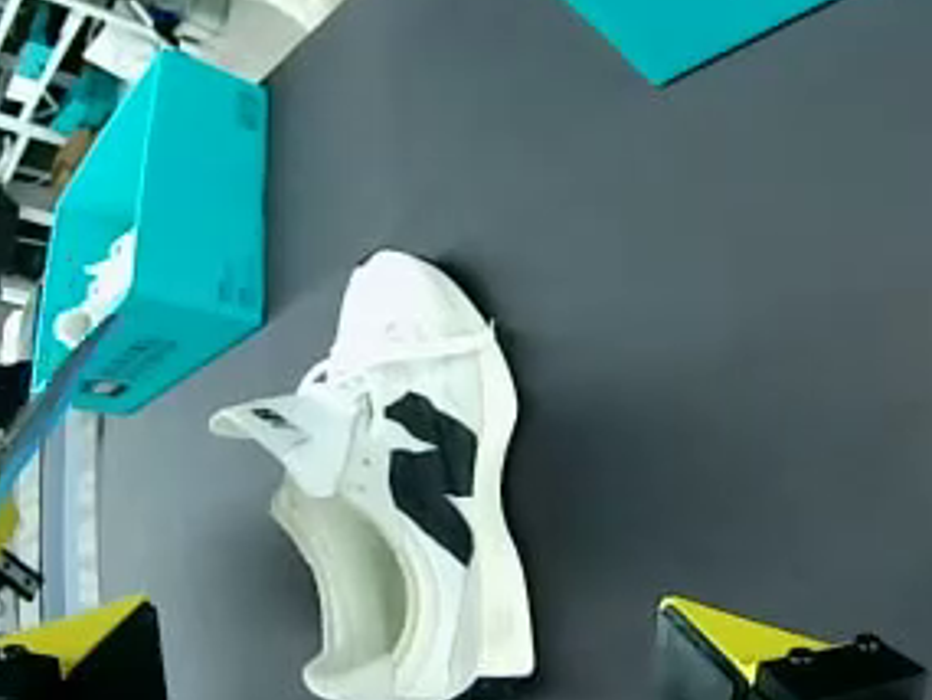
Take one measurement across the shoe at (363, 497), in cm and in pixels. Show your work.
Physical size ~ 13.8 cm
Endpoints: (283, 527), (507, 444)
Size in the image = sqrt((507 - 283)**2 + (527 - 444)**2) = 239 px
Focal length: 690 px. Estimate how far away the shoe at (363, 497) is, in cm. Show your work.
Distance from the camera = focal length * physical size / size in the image = 690 * 13.8 / 239 = 39.8 cm
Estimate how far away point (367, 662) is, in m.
0.32
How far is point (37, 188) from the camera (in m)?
4.18
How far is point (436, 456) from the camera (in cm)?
37.5
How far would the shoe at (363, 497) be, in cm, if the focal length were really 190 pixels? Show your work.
Distance from the camera = focal length * physical size / size in the image = 190 * 13.8 / 239 = 11.0 cm
